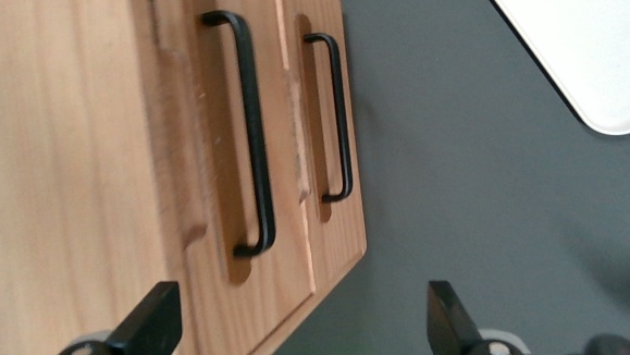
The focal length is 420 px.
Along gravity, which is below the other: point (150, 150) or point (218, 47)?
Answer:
point (218, 47)
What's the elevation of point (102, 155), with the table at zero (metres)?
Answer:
0.333 m
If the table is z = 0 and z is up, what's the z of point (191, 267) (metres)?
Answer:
0.315 m
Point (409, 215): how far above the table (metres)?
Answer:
0.000 m
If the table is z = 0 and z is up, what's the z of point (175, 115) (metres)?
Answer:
0.310 m
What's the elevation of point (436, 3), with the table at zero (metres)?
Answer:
0.000 m
